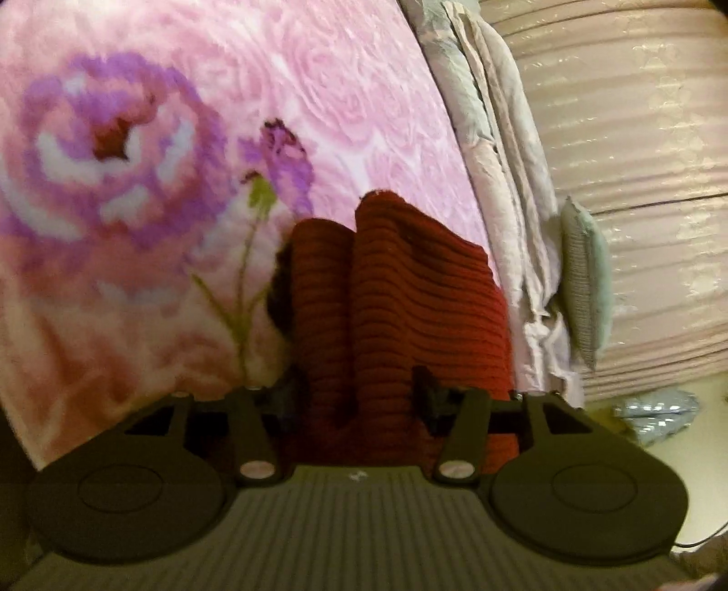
distance from camera to the red knitted garment seen at (409, 318)?
About 15.0 centimeters.

distance from camera to the point at (518, 86)?
About 61.6 centimeters.

distance from camera to the point at (385, 52)?
About 39.0 centimeters.

distance from camera to the point at (584, 153)?
About 143.5 centimeters.

distance from camera to the point at (194, 206)?
About 12.3 centimeters.

distance from camera to the point at (534, 349)?
About 68.8 centimeters.

How far does the point at (587, 258) lie from the point of view of this shot?
64.2 centimeters, roughly.

